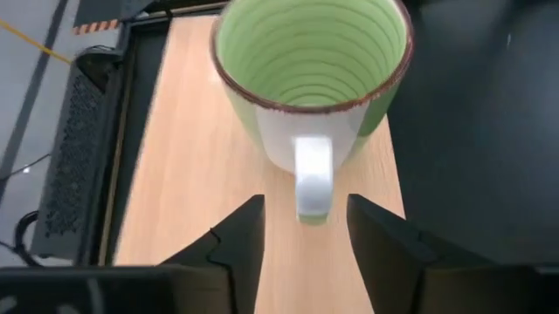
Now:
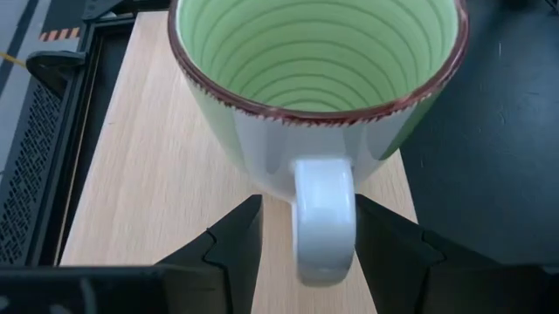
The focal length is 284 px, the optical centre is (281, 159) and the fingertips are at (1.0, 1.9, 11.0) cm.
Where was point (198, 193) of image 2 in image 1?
[227, 168]
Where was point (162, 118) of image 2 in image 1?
[197, 108]
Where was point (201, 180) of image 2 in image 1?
[229, 157]
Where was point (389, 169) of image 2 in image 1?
[380, 152]
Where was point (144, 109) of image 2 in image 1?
[182, 102]
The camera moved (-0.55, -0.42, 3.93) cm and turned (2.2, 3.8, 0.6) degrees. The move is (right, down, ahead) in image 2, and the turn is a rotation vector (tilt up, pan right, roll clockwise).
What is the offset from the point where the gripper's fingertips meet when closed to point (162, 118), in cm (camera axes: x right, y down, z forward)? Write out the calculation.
Same point in image 1: (197, 108)
Lens distortion: small
Without the rotation = (197, 108) rotated by (-2.2, -3.8, -0.6) degrees = (176, 119)
Parallax in x = 176 - 162 = 14 px
Pixels from centre = 176 - 281 = -105 px
Depth = (focal length · move right - pixels from centre · move ahead) / parallax = (284 · (-0.55) - (-105) · 3.93) / 14 = (-156.2 - (-412.65)) / 14 = 256.45 / 14 = 18.3 cm
Right of the camera = (x - centre x) · depth / focal length = (162 - 281) · 18.3 / 284 = -7.7 cm
Down from the camera = (y - centre y) · depth / focal length = (118 - 159) · 18.3 / 284 = -2.6 cm
From the fingertips = (right, down, depth) - fingertips = (-7.7, -2.6, 18.3) - (1.0, 1.9, 11.0) = (-8.7, -4.5, 7.3) cm
Between the fingers? no
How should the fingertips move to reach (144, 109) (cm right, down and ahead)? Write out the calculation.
Same point in image 1: (182, 102)
Lens distortion: small
Without the rotation = (182, 102) rotated by (-2.2, -3.8, -0.6) degrees = (161, 113)
Parallax in x = 161 - 144 = 17 px
Pixels from centre = 161 - 281 = -120 px
Depth = (focal length · move right - pixels from centre · move ahead) / parallax = (284 · (-0.55) - (-120) · 3.93) / 17 = (-156.2 - (-471.6)) / 17 = 315.4 / 17 = 18.6 cm
Right of the camera = (x - centre x) · depth / focal length = (144 - 281) · 18.6 / 284 = -9.0 cm
Down from the camera = (y - centre y) · depth / focal length = (109 - 159) · 18.6 / 284 = -3.3 cm
From the fingertips = (right, down, depth) - fingertips = (-9.0, -3.3, 18.6) - (1.0, 1.9, 11.0) = (-10.0, -5.2, 7.6) cm
Between the fingers? no
